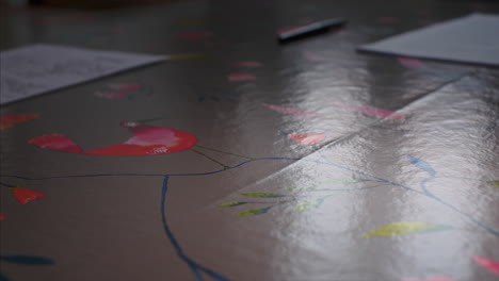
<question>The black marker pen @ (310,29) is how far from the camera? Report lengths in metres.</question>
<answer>1.353 metres</answer>
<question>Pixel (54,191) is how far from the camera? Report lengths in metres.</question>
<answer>0.752 metres</answer>
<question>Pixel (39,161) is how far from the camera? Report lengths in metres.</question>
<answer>0.807 metres</answer>
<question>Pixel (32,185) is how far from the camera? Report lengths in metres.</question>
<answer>0.762 metres</answer>
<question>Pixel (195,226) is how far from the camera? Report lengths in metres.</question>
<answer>0.700 metres</answer>
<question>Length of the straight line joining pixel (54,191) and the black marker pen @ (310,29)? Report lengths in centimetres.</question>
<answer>70.0 centimetres</answer>
